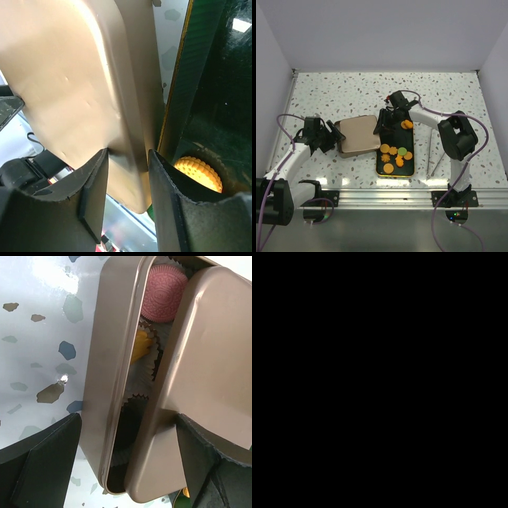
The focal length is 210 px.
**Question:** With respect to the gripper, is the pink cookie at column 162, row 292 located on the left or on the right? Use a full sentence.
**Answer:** Relative to the gripper, the pink cookie at column 162, row 292 is on the right.

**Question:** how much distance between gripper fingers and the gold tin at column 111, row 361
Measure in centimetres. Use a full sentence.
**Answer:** The gold tin at column 111, row 361 sits 4.3 centimetres from the gripper's fingertips.

